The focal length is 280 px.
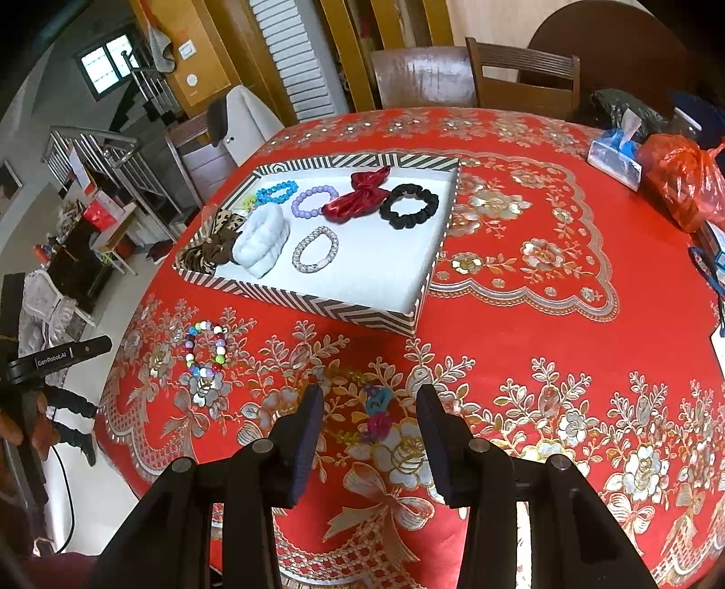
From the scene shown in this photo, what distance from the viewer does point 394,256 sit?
0.873ft

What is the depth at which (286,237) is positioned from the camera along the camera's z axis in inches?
12.16

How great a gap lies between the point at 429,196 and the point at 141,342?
17.02 inches

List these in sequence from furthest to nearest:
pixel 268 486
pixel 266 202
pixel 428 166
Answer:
pixel 266 202
pixel 428 166
pixel 268 486

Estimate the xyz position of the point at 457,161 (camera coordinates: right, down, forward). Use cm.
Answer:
(10.9, -18.9, 28.0)

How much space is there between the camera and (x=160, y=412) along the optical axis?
0.241m

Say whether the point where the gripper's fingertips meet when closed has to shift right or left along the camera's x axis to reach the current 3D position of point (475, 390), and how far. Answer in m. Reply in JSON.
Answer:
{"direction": "right", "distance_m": 0.079}

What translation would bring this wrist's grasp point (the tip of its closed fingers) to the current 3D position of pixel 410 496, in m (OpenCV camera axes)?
(0.030, 0.083, 0.033)

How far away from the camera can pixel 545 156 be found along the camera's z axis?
0.318 meters

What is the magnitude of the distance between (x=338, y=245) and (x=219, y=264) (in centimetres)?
16.6

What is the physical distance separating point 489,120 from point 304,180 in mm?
386

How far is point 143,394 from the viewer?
25.9 cm

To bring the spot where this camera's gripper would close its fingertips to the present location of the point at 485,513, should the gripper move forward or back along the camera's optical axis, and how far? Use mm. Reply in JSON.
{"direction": "back", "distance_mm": 79}

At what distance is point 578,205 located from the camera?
0.839ft

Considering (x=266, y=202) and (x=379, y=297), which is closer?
(x=379, y=297)

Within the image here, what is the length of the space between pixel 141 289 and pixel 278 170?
2211 millimetres

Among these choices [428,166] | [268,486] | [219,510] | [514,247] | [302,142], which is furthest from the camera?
[302,142]

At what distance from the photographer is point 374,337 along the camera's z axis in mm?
231

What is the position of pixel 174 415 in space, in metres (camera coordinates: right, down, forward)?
(-0.203, 0.100, 0.235)

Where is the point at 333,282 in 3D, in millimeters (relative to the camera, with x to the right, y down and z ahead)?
(-31, -38, 267)

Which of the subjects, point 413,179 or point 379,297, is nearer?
point 379,297

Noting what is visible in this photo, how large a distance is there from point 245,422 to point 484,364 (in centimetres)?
20.2

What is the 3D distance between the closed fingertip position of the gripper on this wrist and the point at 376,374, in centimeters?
8.6

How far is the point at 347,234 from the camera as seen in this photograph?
0.978 ft

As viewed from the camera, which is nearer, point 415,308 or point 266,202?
point 415,308

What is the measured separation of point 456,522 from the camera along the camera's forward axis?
14.5 cm

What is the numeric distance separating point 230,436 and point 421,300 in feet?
0.651
